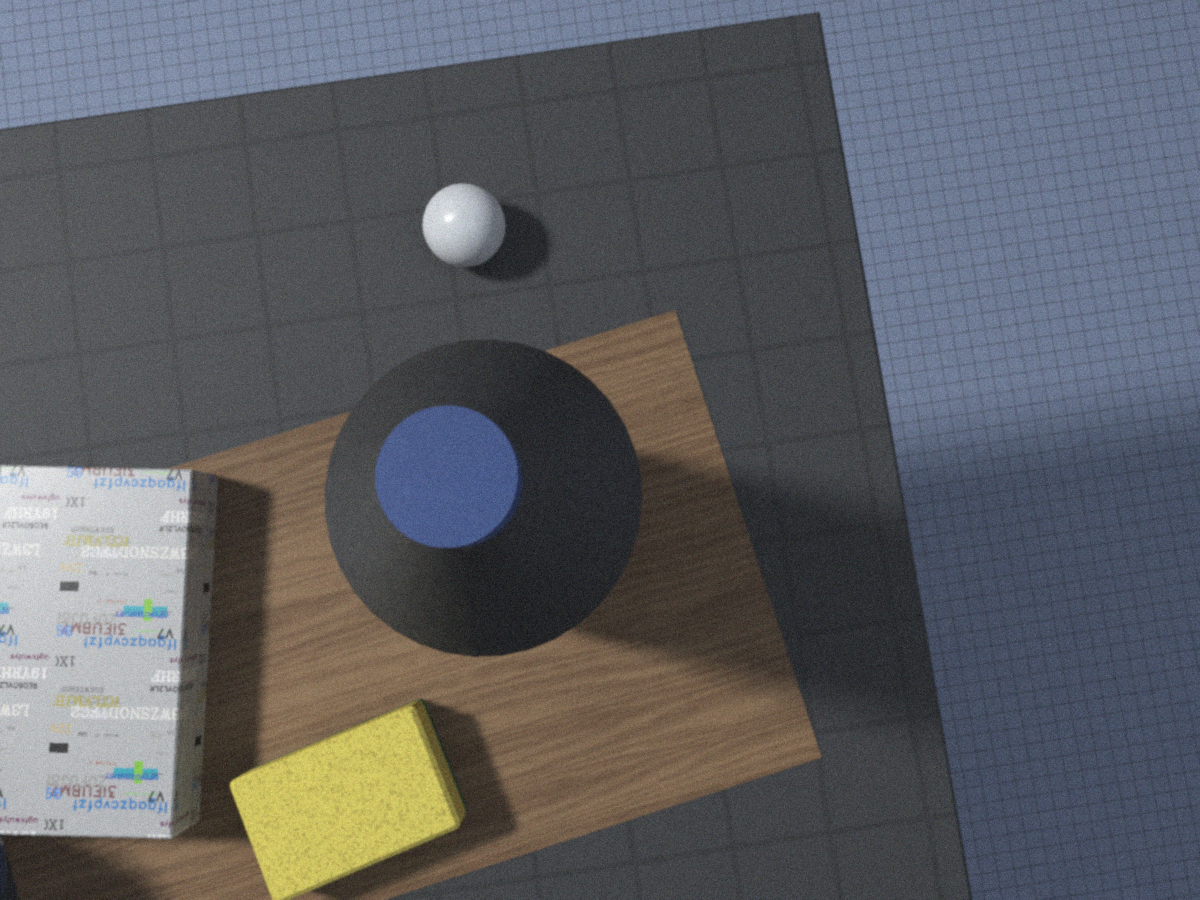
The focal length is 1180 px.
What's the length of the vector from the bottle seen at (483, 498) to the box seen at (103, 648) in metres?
0.340 meters
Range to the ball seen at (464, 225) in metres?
0.532 meters
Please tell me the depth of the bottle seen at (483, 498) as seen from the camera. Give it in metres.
0.247 meters
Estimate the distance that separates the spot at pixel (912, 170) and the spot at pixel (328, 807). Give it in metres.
1.212 meters
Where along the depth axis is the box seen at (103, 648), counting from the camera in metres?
0.515 meters
